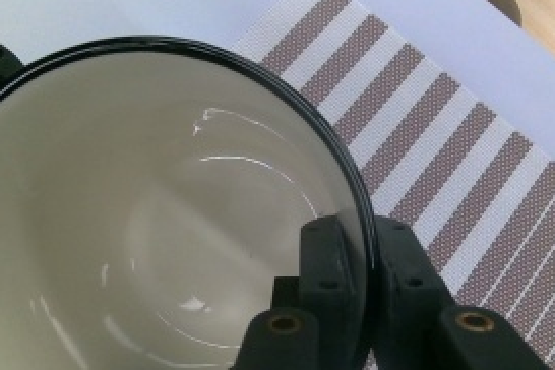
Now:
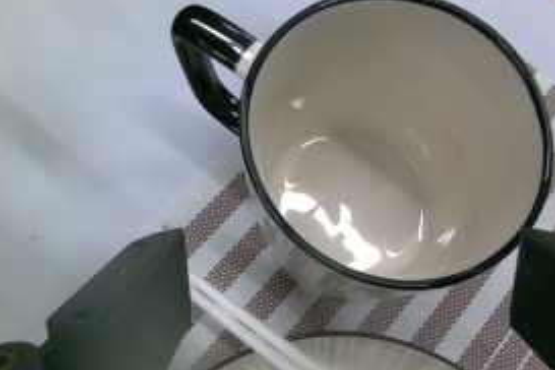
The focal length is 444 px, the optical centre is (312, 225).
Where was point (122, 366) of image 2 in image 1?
on the gripper
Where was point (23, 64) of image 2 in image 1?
out of view
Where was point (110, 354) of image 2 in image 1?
on the gripper
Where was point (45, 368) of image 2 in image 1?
on the gripper
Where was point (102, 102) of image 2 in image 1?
out of view
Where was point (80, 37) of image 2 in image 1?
out of view
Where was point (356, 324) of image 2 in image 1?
out of view
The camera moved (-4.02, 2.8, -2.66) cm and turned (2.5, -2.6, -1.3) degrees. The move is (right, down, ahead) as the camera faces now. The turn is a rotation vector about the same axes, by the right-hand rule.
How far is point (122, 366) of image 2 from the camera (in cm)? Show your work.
Match in image 1: it moves with the camera, so can't triangulate
Depth ≈ 6.9 cm
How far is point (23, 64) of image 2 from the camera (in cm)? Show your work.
Match in image 1: out of view, so can't triangulate
Depth ≈ 22.0 cm
